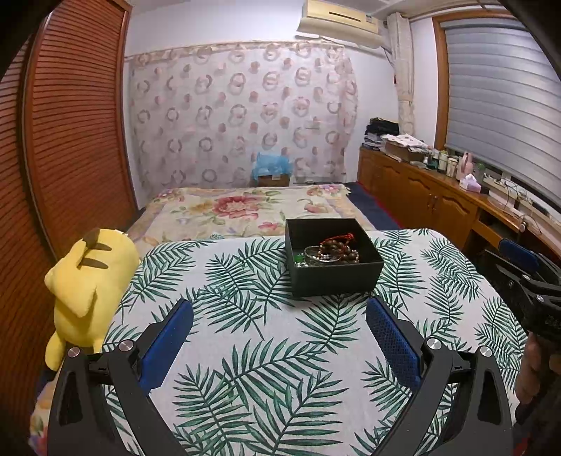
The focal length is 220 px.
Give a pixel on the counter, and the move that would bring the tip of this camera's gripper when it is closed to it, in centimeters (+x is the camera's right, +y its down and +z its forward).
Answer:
[245,351], offset (-3.9, 9.5, 9.2)

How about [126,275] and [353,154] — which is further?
[353,154]

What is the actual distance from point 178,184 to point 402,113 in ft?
7.950

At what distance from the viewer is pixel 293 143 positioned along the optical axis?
79.82 inches

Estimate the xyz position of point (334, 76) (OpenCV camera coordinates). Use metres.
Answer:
(0.545, -1.632, 1.672)

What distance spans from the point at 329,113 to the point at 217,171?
4.186ft

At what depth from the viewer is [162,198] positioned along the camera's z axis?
123.9 cm

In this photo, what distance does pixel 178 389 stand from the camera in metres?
0.171

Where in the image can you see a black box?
(333, 260)

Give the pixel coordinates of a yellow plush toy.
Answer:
(88,284)

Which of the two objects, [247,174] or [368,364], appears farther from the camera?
[247,174]

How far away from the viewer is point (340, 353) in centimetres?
21.9

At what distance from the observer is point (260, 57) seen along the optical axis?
1499 millimetres

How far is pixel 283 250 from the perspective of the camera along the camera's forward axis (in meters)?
0.388

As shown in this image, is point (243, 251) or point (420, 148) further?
point (420, 148)

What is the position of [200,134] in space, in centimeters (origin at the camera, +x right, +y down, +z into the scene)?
(-76.9, -99.7, 179.8)

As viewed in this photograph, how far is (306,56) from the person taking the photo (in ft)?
5.054

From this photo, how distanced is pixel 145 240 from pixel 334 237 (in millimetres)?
794

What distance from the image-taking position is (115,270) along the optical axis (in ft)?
1.570

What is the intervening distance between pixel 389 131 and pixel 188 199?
6.451 feet
